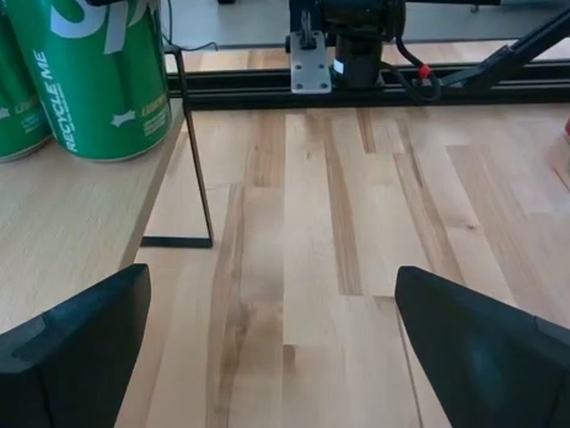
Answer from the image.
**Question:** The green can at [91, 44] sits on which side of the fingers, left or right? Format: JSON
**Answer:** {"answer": "left"}

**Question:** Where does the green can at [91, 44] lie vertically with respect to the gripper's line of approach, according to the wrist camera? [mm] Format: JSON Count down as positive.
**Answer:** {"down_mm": -65}

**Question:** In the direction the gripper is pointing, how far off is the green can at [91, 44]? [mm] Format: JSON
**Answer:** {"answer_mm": 84}

